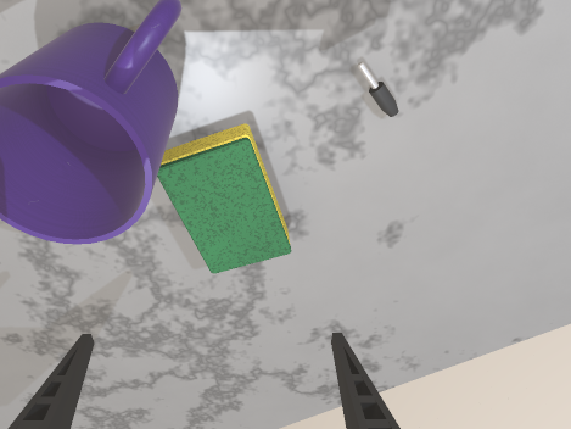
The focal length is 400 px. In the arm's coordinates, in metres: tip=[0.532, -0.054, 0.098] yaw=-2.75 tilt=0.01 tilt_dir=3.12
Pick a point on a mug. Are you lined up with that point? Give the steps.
Mug: at (66, 138)
Spot straight below the gripper: (222, 148)
Gap right in the picture ~ -0.095 m
Gap up in the picture ~ 0.001 m
Picture right, in the arm's axes = (cos(yaw), sin(yaw)) = (cos(-2.75), sin(-2.75)) = (-0.924, -0.382)
Picture up, in the arm's axes = (-sin(yaw), cos(yaw)) = (0.382, -0.924)
Move = gap right * picture right + gap up * picture up = -0.095 * (-0.924, -0.382) + 0.001 * (0.382, -0.924) = (0.088, 0.035) m
New position = tip + move = (0.532, -0.054) + (0.088, 0.035) = (0.620, -0.019) m
Length of the move = sqrt(0.088**2 + 0.035**2) = 0.095 m
Lined up (within 0.02 m)? 0.095 >= 0.02, so no
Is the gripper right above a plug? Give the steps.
Plug: at (379, 92)
Spot straight below the gripper: (222, 148)
Gap right in the picture ~ 0.090 m
Gap up in the picture ~ 0.027 m
Picture right, in the arm's axes = (cos(yaw), sin(yaw)) = (cos(-2.75), sin(-2.75)) = (-0.924, -0.382)
Picture up, in the arm's axes = (-sin(yaw), cos(yaw)) = (0.382, -0.924)
Move = gap right * picture right + gap up * picture up = 0.090 * (-0.924, -0.382) + 0.027 * (0.382, -0.924) = (-0.073, -0.059) m
New position = tip + move = (0.532, -0.054) + (-0.073, -0.059) = (0.459, -0.113) m
Length of the move = sqrt((-0.073)**2 + (-0.059)**2) = 0.094 m
Lined up (within 0.02 m)? 0.094 >= 0.02, so no
